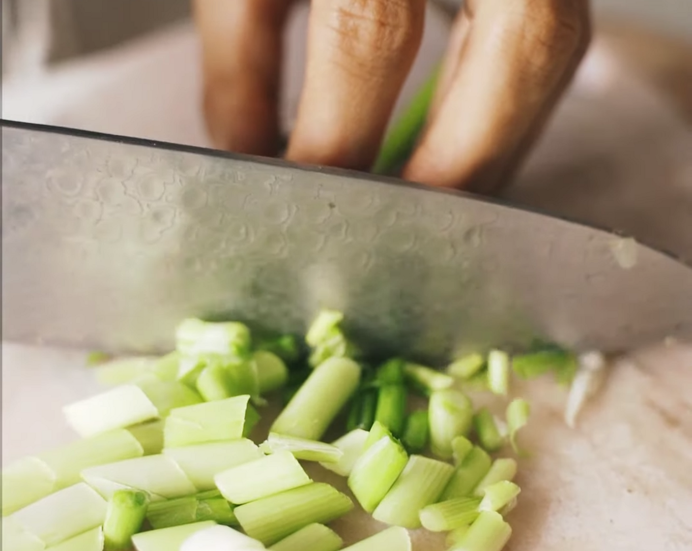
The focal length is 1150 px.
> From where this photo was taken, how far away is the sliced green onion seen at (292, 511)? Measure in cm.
23.0
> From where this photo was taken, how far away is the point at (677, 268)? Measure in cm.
25.6
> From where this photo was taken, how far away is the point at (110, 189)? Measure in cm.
24.9
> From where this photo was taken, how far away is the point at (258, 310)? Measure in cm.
26.9
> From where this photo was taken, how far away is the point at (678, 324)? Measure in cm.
26.9
